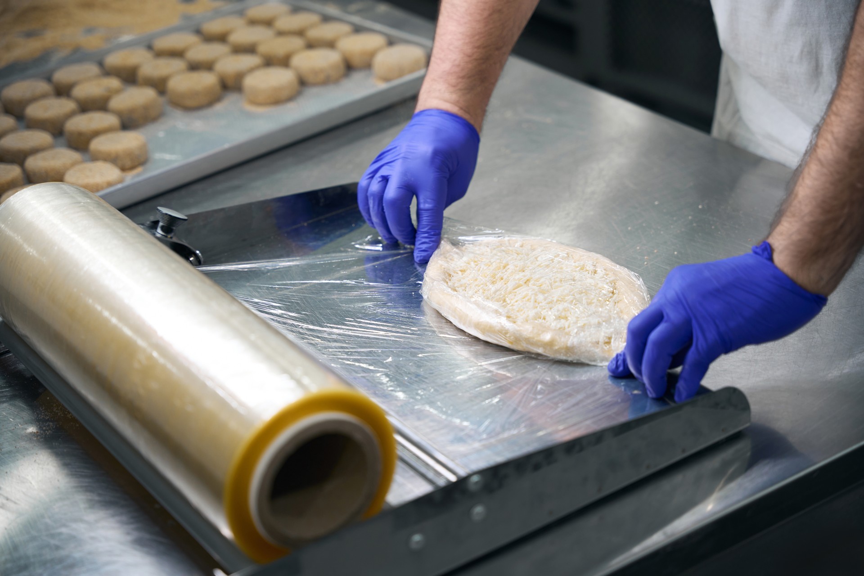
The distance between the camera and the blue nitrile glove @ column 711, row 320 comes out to 85.2 cm.
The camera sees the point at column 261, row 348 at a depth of 75.2 cm.
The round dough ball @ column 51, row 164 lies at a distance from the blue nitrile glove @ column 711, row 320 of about 77.3 cm.
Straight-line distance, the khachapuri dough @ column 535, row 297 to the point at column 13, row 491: 45.3 cm.
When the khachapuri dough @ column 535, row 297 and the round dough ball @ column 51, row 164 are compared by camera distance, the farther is the round dough ball.
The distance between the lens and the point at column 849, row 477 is 85.6 cm.
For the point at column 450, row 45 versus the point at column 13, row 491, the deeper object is the point at column 450, row 45.
